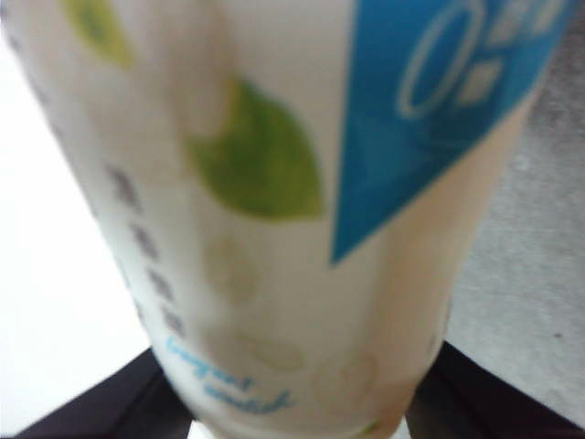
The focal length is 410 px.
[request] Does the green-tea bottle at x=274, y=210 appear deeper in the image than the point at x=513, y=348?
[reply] No.
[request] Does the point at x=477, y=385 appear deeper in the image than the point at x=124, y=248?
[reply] Yes.
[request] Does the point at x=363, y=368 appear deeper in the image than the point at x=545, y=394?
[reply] No.
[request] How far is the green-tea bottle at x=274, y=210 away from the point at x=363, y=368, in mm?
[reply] About 33 mm.
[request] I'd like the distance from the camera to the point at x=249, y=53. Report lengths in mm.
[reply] About 37 mm.
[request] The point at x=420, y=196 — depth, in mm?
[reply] About 48 mm.
